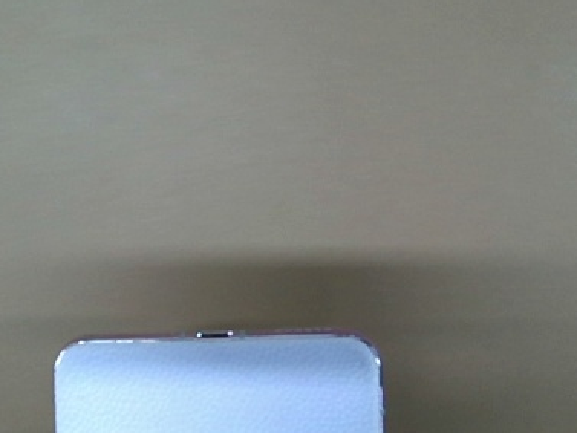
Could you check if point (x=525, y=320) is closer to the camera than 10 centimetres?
no
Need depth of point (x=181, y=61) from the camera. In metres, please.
It's roughly 0.206 metres from the lens.
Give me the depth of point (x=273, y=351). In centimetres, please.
The camera is 12.8 centimetres from point (x=273, y=351).
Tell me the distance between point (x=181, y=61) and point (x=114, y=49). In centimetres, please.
It's about 2.3 centimetres.
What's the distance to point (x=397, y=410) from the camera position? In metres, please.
The depth is 0.217 metres.
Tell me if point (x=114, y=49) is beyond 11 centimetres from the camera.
yes
